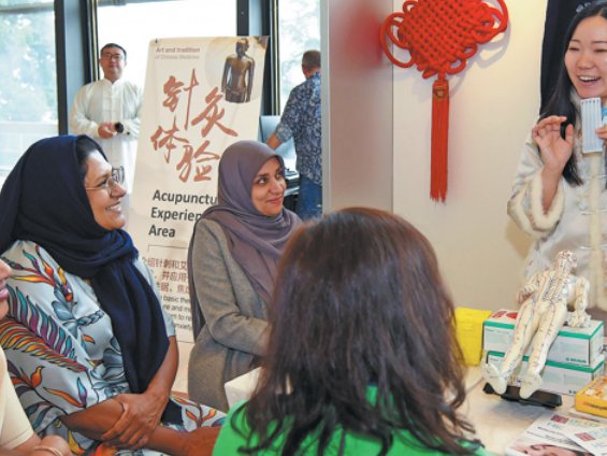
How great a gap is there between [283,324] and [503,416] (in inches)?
25.9

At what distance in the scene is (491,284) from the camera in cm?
275

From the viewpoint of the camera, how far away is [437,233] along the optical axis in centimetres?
282

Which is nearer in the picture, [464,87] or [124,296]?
[124,296]

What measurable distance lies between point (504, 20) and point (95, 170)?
177 cm

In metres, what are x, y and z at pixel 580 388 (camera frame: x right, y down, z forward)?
(0.58, 0.34, 1.29)

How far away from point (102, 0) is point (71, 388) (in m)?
4.46

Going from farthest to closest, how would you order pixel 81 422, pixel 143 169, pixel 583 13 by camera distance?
pixel 143 169 > pixel 583 13 > pixel 81 422

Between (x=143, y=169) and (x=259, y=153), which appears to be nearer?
(x=259, y=153)

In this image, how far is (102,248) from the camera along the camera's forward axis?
5.49 feet

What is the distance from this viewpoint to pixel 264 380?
0.81 metres

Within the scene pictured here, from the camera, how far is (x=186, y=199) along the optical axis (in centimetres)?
336

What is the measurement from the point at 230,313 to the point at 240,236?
26 centimetres

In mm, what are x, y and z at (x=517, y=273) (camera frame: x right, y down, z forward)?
(930, 199, 2678)

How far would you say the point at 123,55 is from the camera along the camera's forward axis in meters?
4.60

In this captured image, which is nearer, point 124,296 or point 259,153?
point 124,296

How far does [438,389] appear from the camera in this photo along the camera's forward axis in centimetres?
77

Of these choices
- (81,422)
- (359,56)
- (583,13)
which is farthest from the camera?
(359,56)

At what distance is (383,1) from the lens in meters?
2.75

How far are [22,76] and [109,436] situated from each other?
4.99 metres

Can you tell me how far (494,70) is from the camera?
102 inches

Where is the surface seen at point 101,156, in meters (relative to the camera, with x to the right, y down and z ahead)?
(-0.57, -0.20, 1.72)

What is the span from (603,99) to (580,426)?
107 cm
